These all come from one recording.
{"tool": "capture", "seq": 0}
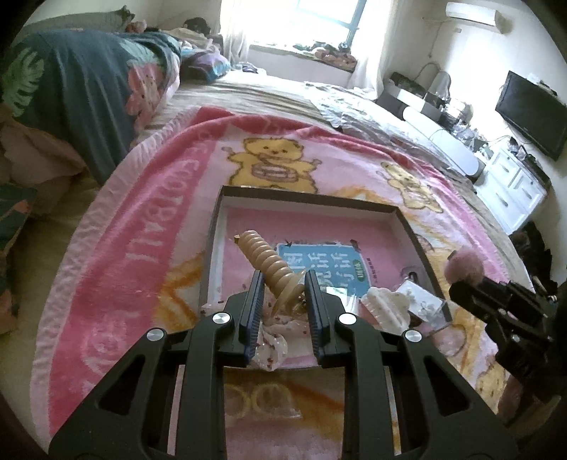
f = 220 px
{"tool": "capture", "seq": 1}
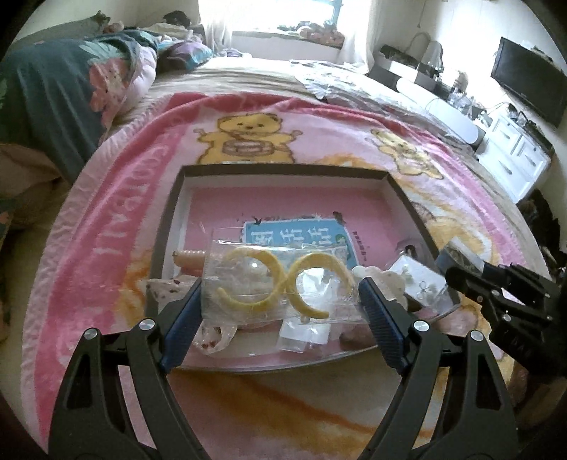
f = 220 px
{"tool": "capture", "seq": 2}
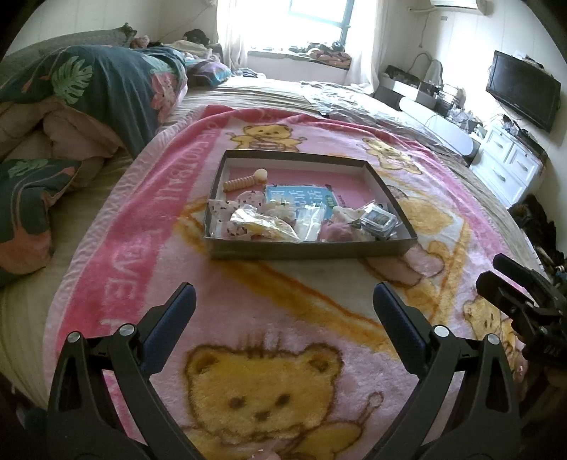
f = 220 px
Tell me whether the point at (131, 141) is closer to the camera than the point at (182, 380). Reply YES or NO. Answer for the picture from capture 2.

NO.

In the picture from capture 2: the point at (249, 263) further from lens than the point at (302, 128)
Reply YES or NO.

NO.

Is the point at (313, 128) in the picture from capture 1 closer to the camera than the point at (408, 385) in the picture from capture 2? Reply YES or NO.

NO.

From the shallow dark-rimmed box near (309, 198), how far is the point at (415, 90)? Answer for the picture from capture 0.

287 centimetres.

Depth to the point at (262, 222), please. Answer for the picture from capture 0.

30 centimetres.

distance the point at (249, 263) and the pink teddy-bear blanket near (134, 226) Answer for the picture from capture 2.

19 centimetres.

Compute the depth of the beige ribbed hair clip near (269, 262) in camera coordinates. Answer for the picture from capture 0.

13 centimetres.

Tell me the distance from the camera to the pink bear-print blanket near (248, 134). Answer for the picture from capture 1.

38 centimetres.

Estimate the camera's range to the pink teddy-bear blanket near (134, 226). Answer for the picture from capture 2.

28 centimetres.

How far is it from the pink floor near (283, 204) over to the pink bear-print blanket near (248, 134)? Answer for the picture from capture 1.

19 centimetres.

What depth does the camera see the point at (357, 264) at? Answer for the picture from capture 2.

28 centimetres.

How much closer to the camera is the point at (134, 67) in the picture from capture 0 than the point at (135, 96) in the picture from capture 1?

18 centimetres.

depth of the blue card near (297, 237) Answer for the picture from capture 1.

24 centimetres.

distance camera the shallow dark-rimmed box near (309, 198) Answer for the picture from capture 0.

32 centimetres.

